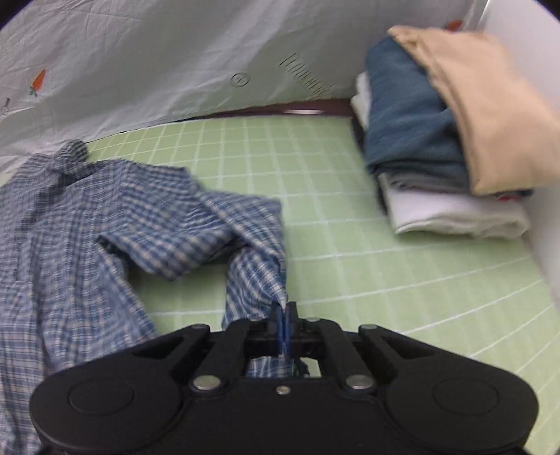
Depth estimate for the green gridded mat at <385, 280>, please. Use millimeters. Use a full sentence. Seen from the camera, the green gridded mat at <385, 280> lies at a depth of 243 mm.
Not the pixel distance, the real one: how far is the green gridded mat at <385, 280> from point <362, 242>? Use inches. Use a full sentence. Point <362, 242> lies at a distance from the green gridded mat at <385, 280> of about 2.0 in.
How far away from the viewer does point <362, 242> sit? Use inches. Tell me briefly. Point <362, 242> has a depth from the camera of 10.7 in.
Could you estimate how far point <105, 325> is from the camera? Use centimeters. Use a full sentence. In this image, the depth of point <105, 325> is roughly 18.5 cm.
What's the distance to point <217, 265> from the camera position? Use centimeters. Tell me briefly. Point <217, 265> appears at a camera distance of 24.1 cm.
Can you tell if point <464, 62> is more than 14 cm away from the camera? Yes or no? yes
